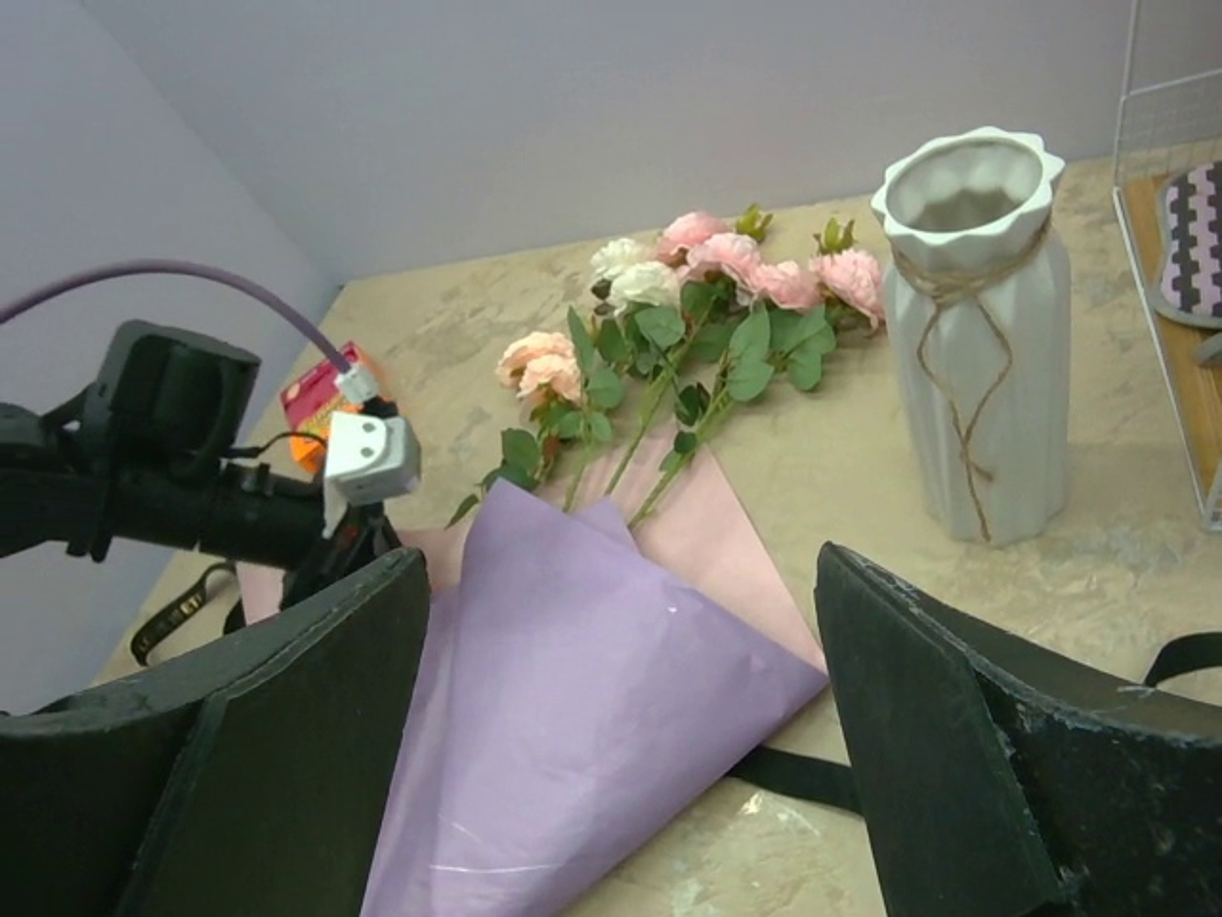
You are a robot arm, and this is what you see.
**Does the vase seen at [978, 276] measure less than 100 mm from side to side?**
Yes

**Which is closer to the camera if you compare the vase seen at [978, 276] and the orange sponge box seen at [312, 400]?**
The vase

